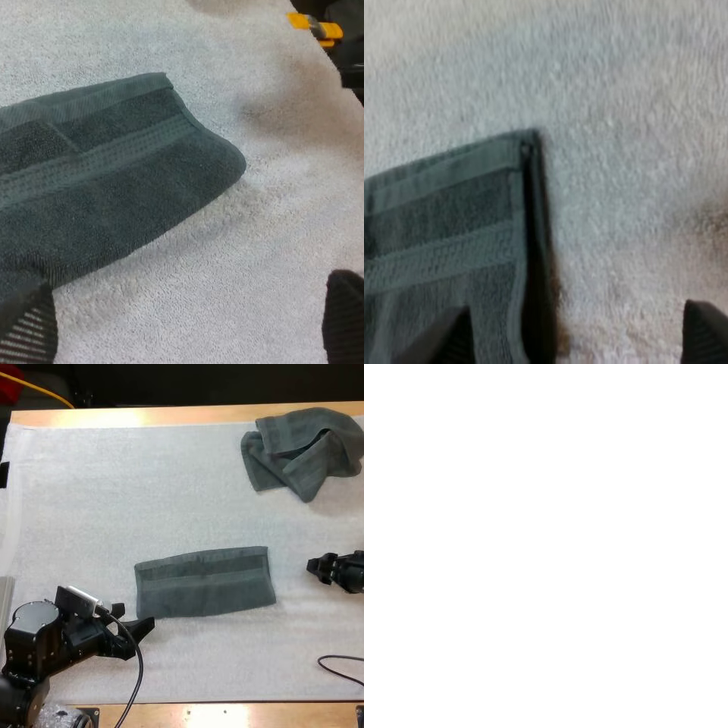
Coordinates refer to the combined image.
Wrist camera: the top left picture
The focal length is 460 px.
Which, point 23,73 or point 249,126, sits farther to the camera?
point 249,126

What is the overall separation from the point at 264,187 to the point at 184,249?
0.129 m

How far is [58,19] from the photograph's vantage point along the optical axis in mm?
433

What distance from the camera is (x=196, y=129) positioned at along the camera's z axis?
438 mm

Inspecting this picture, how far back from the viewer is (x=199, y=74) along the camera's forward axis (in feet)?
1.641

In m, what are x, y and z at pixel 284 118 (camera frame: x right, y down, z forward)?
(0.118, -0.073, 0.541)

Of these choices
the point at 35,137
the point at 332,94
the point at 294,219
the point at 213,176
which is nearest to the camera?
the point at 35,137

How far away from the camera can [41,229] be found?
320 mm

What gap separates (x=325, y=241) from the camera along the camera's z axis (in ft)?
1.555

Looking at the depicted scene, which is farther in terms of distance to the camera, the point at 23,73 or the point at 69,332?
the point at 23,73

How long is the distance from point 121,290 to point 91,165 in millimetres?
102

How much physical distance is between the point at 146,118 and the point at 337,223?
236 millimetres

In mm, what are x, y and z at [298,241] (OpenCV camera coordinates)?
(114, 58, 454)

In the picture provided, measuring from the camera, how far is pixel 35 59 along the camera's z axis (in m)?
0.397

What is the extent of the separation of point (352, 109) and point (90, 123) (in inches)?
15.48

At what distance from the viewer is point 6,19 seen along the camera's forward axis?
0.401 metres

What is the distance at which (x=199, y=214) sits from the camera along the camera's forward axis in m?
0.406
